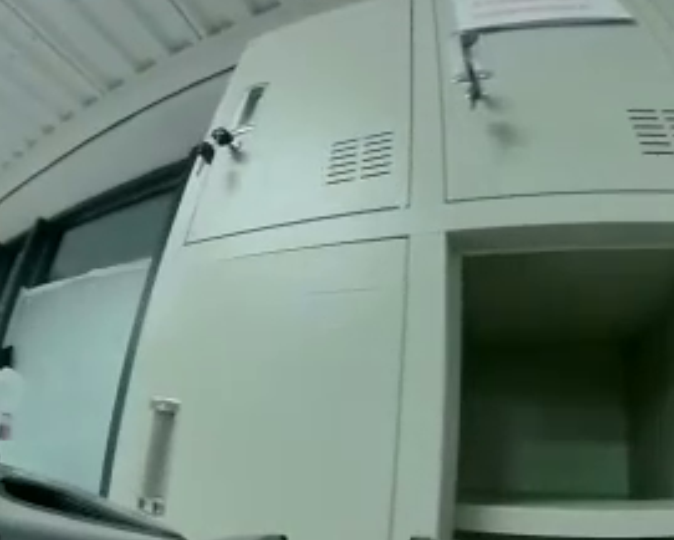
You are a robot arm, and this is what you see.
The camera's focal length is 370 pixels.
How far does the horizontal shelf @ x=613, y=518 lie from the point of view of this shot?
around 15.7 centimetres

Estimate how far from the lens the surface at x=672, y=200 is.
around 24.1 centimetres

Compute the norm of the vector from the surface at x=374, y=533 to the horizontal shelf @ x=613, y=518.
around 15.2 centimetres

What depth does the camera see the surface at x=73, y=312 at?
around 189.4 centimetres

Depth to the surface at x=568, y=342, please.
around 54.4 centimetres

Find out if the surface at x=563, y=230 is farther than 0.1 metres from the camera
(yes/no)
yes

